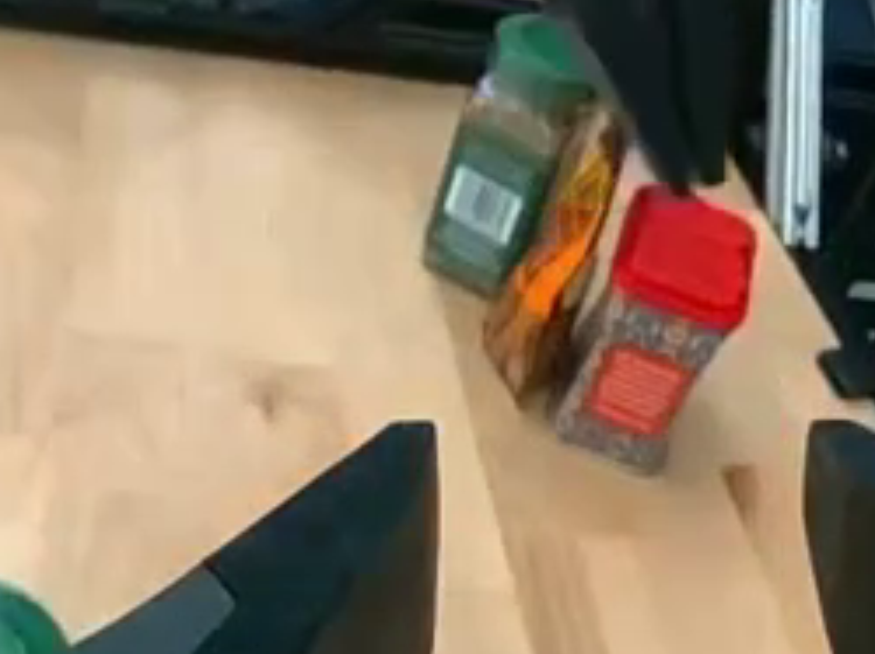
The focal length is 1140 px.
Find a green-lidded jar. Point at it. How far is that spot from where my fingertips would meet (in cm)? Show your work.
Where the fingertips would meet: at (614, 489), depth ≈ 11.0 cm
Green-lidded jar: at (537, 89), depth ≈ 41.2 cm
Ahead = object depth - fingertip depth = 41.2 - 11.0 = 30.2 cm
Right of the fingertips ≈ 0.0 cm
Down from the fingertips ≈ -9.3 cm
Straight-line distance = √(ahead² + right² + down²) = √(30.2² + 0.0² + (-9.3)²) = 31.6 cm
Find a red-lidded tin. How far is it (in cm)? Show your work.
Location: (677, 302)
Edge pixels: (596, 308), (714, 350)
Apparent size = √((714 - 596)² + (350 - 308)²) = 125 px
True size ≈ 4.1 cm
Depth = focal length · true size / apparent size = 1140 · 4.1 / 125 = 37.4 cm
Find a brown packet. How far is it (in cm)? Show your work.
Location: (537, 302)
Edge pixels: (513, 394), (589, 111)
Apparent size = √((589 - 513)² + (394 - 111)²) = 293 px
True size ≈ 11.0 cm
Depth = focal length · true size / apparent size = 1140 · 11.0 / 293 = 42.8 cm
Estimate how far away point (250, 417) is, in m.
0.384
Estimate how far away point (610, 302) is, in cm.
37.9
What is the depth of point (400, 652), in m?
0.088
